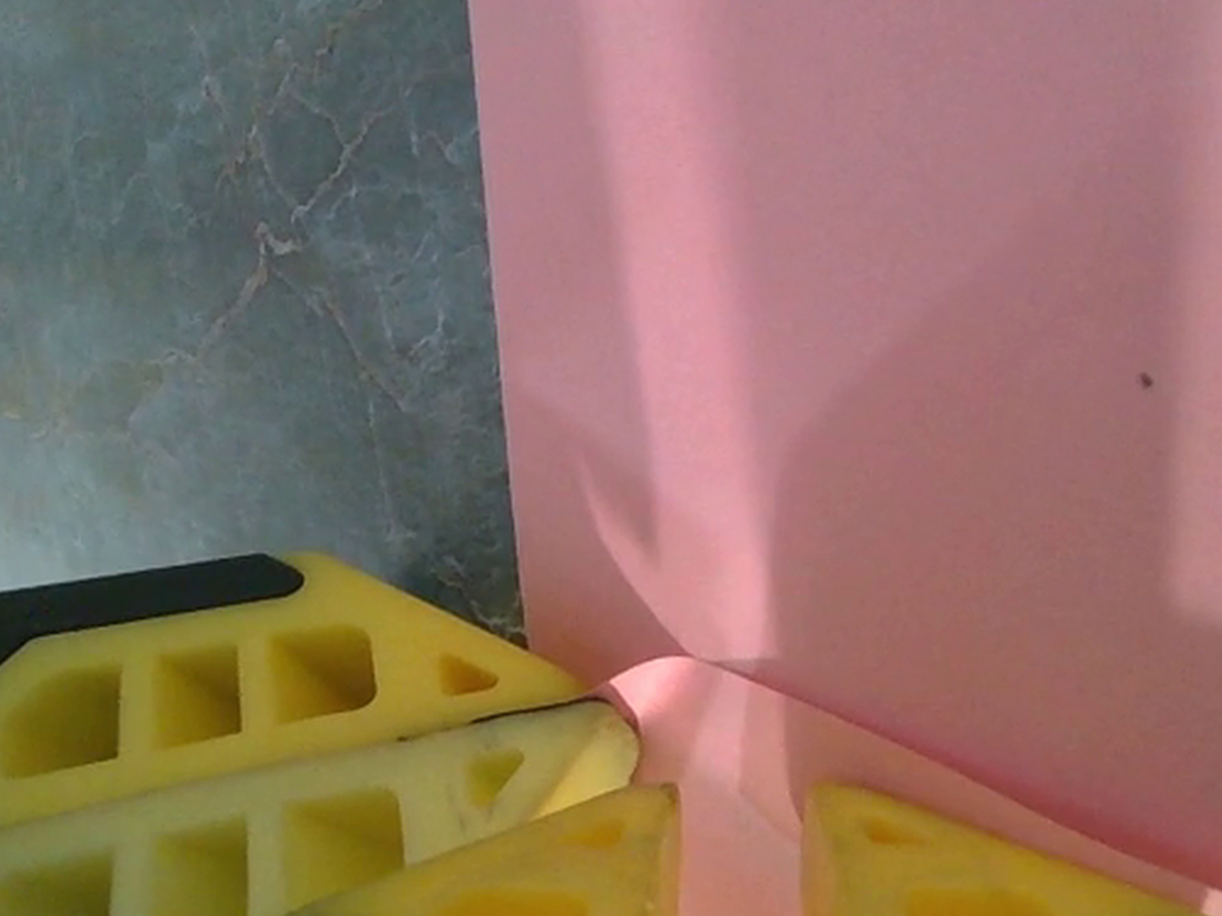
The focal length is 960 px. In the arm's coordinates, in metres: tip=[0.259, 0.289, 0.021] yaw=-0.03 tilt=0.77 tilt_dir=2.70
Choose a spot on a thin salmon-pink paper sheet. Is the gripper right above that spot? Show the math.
Thin salmon-pink paper sheet: at (1010, 307)
Spot straight below the gripper: (775, 813)
Gap right in the picture ≈ 0.022 m
Gap up in the picture ≈ 0.051 m
Picture right, in the arm's axes = (cos(yaw), sin(yaw)) = (cos(-0.03), sin(-0.03)) = (1.000, -0.030)
Picture up, in the arm's axes = (-sin(yaw), cos(yaw)) = (0.030, 1.000)
Move = gap right · picture right + gap up · picture up = 0.022 · (1.000, -0.030) + 0.051 · (0.030, 1.000) = (0.024, 0.050) m
Target = tip + move = (0.259, 0.289) + (0.024, 0.050) = (0.283, 0.339) m
Distance to move = √(0.024² + 0.050²) = 0.055 m
Lined up (within 0.02 m)? 0.055 ≥ 0.02, so no
